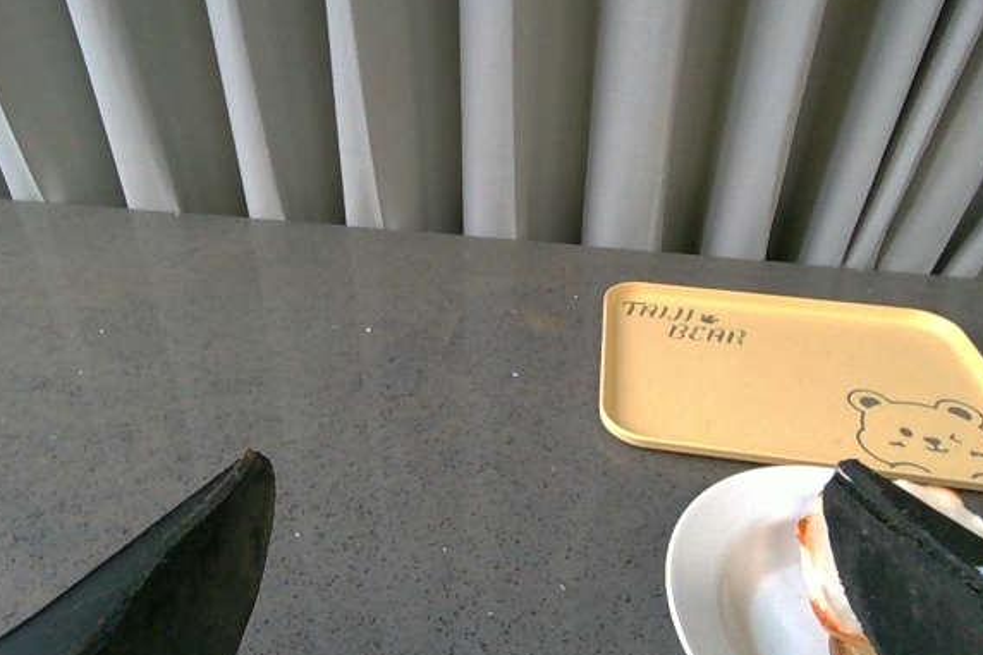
Q1. Give me the fingertip distance to the plate at 751,636.
A: 30.6 cm B: 12.1 cm C: 19.3 cm
A1. A: 30.6 cm

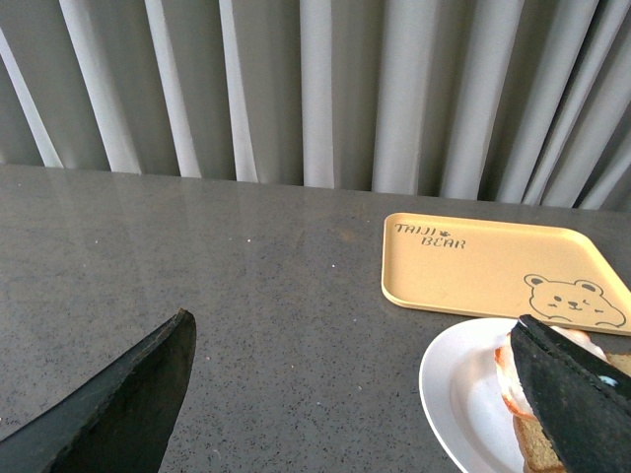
Q2. Give me the fingertip distance to the plate at 469,418.
A: 4.3 cm B: 8.3 cm C: 30.4 cm D: 15.9 cm
A2. C: 30.4 cm

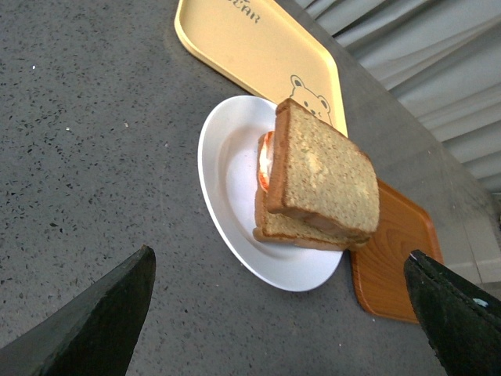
Q3. Give me the fingertip distance to the slice at 322,178.
A: 2.6 cm B: 20.3 cm C: 5.1 cm D: 10.2 cm
A3. B: 20.3 cm

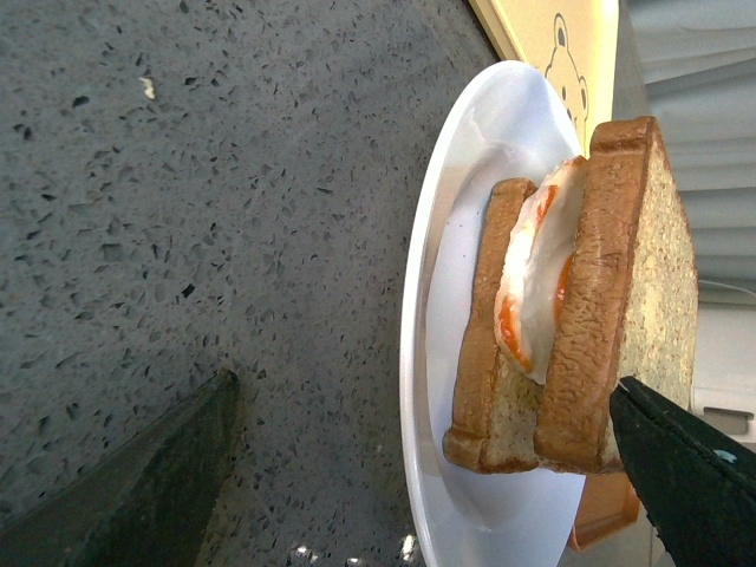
Q4. Give me the fingertip distance to the plate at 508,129.
A: 5.3 cm B: 2.5 cm C: 23.7 cm D: 11.2 cm
A4. D: 11.2 cm

